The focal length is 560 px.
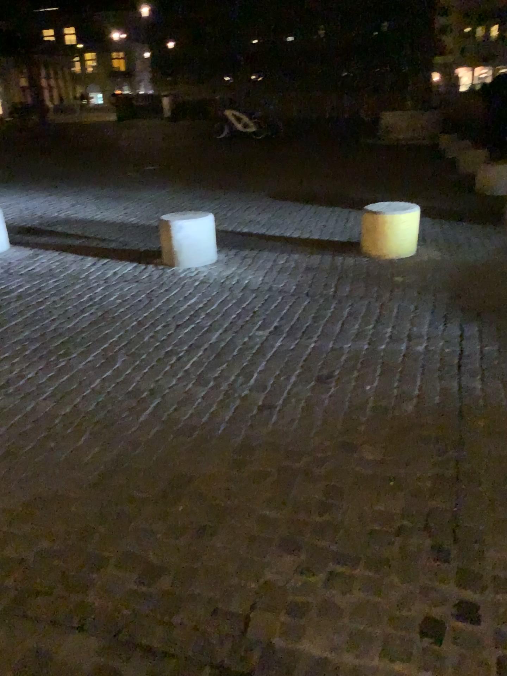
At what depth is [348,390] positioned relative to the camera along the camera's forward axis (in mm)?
2844

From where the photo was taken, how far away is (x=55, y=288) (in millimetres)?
4605

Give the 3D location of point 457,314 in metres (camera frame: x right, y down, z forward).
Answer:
(1.39, -0.11, 3.81)

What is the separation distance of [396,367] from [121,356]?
1.58 m

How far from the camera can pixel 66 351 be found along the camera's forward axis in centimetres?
339

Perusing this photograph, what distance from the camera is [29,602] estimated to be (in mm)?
1732

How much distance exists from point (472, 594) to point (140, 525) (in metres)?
1.11

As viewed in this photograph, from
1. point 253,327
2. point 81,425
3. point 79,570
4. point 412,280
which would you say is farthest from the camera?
point 412,280

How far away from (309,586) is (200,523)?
46cm

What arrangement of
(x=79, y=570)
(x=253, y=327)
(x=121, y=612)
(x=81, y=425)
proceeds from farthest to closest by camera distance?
1. (x=253, y=327)
2. (x=81, y=425)
3. (x=79, y=570)
4. (x=121, y=612)

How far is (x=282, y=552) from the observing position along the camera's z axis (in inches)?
73.5

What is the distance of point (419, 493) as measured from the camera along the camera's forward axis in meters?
2.11

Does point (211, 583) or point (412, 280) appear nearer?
point (211, 583)

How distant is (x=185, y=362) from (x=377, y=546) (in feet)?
5.43

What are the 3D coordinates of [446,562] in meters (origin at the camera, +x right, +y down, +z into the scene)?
(0.62, 0.74, 1.80)

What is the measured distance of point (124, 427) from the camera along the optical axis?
8.49ft

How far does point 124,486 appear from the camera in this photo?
2207mm

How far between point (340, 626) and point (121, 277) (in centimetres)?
380

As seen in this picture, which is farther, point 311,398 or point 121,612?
point 311,398

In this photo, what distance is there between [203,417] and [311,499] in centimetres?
75

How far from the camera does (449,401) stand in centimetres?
271

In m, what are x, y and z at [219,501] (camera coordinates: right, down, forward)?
(-0.12, 0.64, 2.11)

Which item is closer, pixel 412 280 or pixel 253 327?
pixel 253 327
